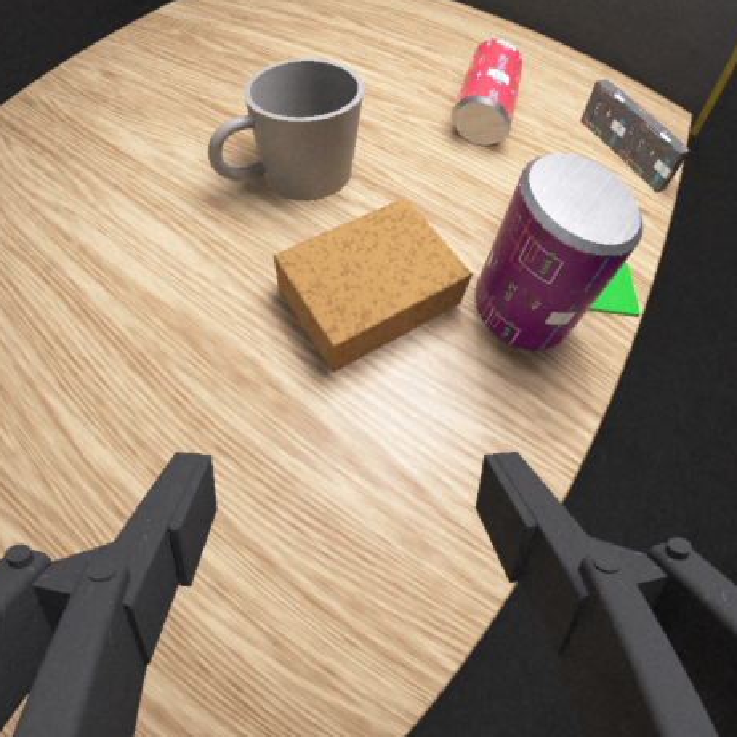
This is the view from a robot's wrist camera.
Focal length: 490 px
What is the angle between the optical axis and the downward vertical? Approx. 25 degrees
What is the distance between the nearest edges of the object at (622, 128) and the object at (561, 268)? Approx. 184 mm
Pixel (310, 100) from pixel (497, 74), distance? Approx. 173 mm
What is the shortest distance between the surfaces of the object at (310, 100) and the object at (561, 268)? Approx. 122 mm
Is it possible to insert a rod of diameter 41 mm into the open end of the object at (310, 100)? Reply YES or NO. YES
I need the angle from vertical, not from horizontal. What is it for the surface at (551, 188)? Approx. 90 degrees
